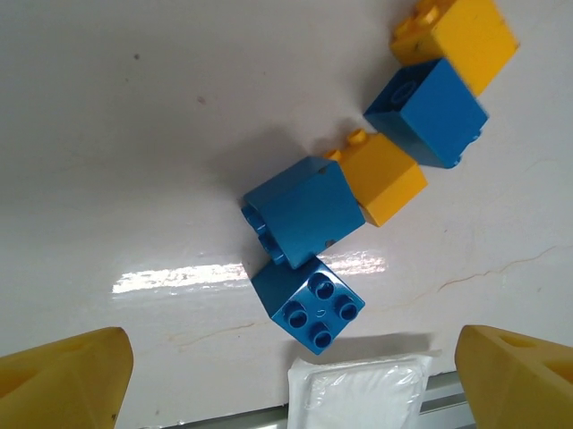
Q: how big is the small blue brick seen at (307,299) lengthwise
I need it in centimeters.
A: 4.5 cm.
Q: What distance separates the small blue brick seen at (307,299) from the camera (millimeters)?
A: Roughly 145 mm from the viewpoint.
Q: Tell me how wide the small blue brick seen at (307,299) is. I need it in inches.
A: Just about 1.2 in.
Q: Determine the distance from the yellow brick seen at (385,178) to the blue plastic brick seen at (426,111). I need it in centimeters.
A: Close to 3.3 cm.
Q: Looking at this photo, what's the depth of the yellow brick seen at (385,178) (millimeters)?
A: Close to 154 mm.
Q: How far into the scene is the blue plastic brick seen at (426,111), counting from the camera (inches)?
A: Roughly 5.9 in from the viewpoint.
